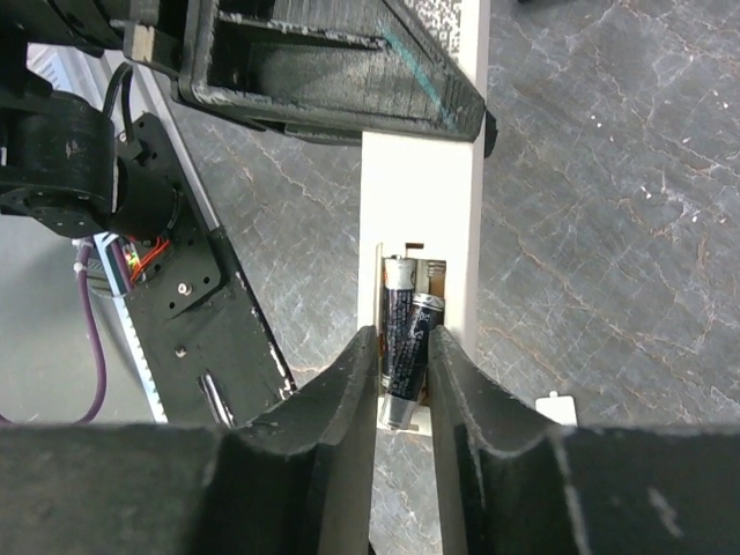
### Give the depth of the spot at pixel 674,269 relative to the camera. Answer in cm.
Maybe 30.1 cm.

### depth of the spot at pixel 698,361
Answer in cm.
About 28.8 cm.

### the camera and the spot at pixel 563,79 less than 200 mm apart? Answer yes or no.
No

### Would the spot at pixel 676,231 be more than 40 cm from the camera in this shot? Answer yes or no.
No

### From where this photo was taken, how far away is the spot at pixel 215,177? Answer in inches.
Somewhere near 18.1 in.

